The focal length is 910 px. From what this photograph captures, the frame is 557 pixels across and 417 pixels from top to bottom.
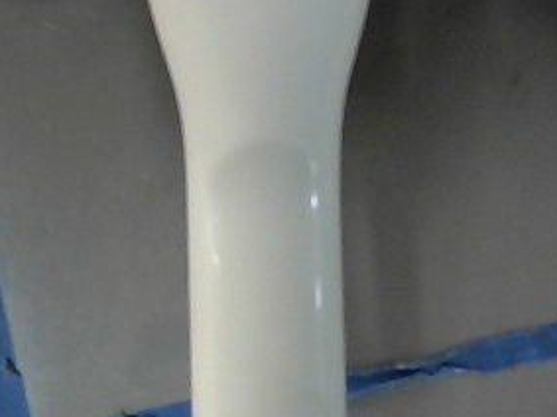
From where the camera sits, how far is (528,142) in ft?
0.703

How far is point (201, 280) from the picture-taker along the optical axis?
137mm

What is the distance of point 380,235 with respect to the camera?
0.211 m

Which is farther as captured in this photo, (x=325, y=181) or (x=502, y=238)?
(x=502, y=238)

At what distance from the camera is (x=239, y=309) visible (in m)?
0.134

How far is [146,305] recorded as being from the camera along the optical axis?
202mm

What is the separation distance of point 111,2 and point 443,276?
3.89 inches

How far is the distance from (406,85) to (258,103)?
81 millimetres

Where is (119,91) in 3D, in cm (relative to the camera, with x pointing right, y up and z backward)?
(-3.3, 2.5, -18.9)

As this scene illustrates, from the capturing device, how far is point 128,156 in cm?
19.3

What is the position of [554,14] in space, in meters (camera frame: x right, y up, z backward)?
(0.061, 0.043, -0.208)

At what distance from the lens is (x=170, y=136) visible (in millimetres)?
194

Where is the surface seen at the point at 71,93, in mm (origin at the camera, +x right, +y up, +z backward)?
(-43, 24, -187)

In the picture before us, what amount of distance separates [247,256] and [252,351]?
0.045ft

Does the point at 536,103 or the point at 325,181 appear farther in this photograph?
the point at 536,103

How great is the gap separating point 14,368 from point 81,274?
26 mm

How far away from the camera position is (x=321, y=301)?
13.6 cm

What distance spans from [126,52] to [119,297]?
0.178 ft

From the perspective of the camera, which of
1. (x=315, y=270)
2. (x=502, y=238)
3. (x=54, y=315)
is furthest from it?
(x=502, y=238)

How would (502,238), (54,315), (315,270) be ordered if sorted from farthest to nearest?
(502,238) → (54,315) → (315,270)

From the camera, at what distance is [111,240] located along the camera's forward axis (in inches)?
7.75

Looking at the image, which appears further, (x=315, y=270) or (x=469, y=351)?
(x=469, y=351)

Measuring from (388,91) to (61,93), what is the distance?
0.071 m
